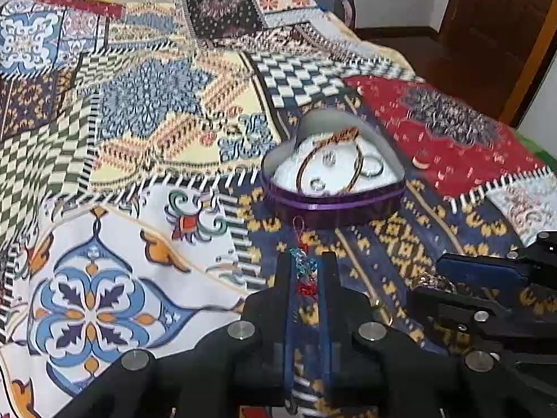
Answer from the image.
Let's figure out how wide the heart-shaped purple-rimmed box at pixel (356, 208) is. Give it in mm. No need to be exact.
~98mm
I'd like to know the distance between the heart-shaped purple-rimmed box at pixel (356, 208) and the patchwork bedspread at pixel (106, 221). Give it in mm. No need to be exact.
~171mm
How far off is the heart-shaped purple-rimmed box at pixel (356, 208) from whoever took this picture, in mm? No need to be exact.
~226mm
